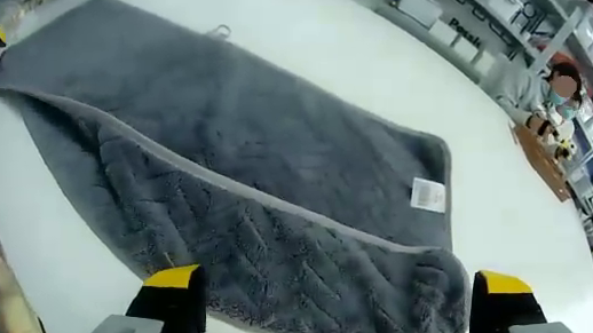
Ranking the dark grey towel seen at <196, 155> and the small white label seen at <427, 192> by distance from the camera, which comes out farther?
the small white label
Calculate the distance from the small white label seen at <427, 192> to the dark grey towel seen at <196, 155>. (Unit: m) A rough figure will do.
approximately 0.22 m
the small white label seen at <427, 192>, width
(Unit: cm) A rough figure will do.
approximately 3 cm
